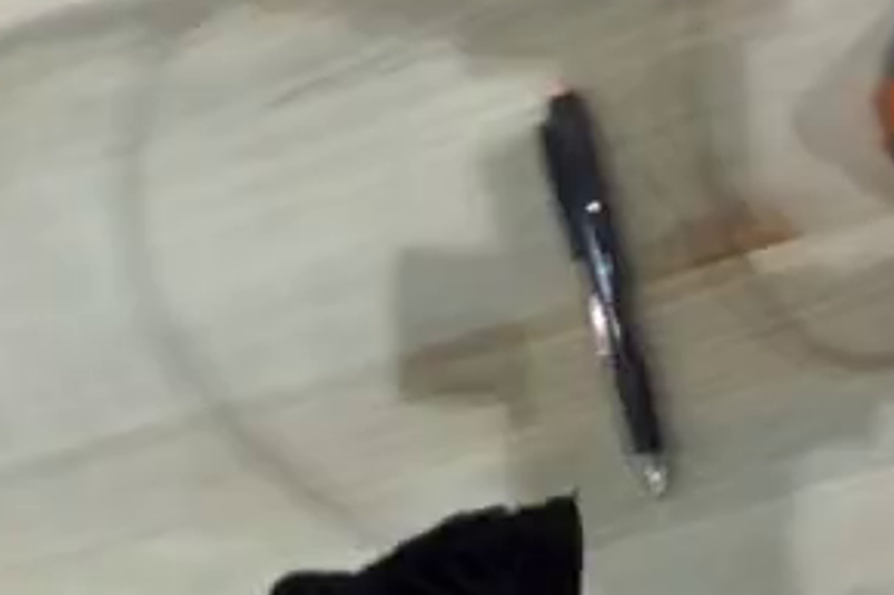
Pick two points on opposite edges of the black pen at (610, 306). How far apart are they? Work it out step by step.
Actual size ≈ 14.5 cm
Opposite edges: (558, 98), (658, 496)
Size in pixels = √((658 - 558)² + (496 - 98)²) = 410 px
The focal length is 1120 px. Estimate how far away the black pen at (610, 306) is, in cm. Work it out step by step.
Depth = focal length · actual size / size in pixels = 1120 · 14.5 / 410 = 39.6 cm
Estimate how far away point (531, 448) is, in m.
0.41
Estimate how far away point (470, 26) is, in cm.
36.9
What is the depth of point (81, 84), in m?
0.37
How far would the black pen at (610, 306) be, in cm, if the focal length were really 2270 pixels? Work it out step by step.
Depth = focal length · actual size / size in pixels = 2270 · 14.5 / 410 = 80.3 cm
